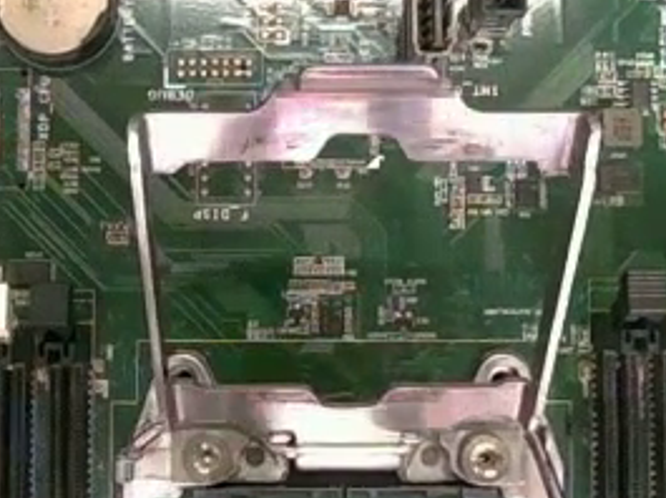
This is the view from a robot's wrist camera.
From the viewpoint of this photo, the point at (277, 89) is 164 millimetres away.
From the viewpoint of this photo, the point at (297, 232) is 175 millimetres away.
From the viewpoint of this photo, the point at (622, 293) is 165 millimetres away.
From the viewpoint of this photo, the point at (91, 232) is 173 millimetres away.
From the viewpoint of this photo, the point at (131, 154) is 163 millimetres away.
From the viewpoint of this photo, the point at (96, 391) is 171 millimetres away.
